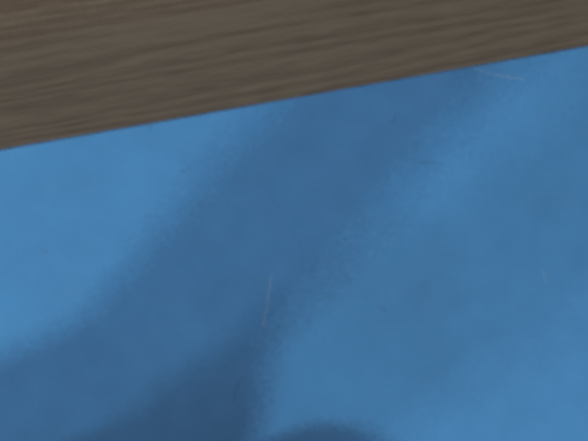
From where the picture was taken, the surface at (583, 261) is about 669mm away.
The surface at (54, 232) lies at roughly 676mm from the camera.
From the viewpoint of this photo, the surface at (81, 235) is 675mm away.
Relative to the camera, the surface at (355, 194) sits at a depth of 683mm.
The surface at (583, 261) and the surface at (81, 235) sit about 197mm from each other.
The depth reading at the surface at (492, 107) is 701mm.
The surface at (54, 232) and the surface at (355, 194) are 120mm apart.
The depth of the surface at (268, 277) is 666mm.
